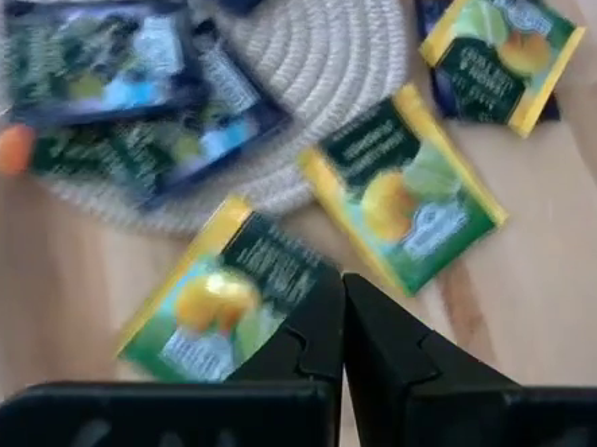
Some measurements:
Between the dark blue-black paper sachets @ (90,49) and the surface at (146,108), the distance is 35mm.
Between the surface at (417,349) and the tea sachets @ (404,206), the distance is 127mm.
Between the surface at (135,0) and the round pale woven mat @ (320,55), the distance is 86mm.
Between the surface at (448,100) and the surface at (136,70), the distance is 140mm.
Between the surface at (82,263) and the surface at (409,237), the distance is 134mm.
Looking through the camera, the tea sachets @ (404,206) is about 188mm away.
Measured from the camera, the round pale woven mat @ (320,55) is 207mm away.
